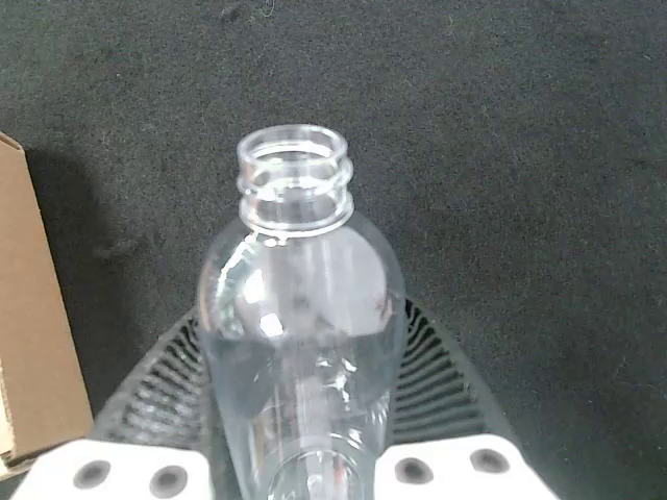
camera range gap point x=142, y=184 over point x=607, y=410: 5 cm
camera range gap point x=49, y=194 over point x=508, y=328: 5 cm
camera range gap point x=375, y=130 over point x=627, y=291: 3 cm
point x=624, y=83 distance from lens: 20 cm
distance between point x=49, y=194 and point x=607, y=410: 27 cm
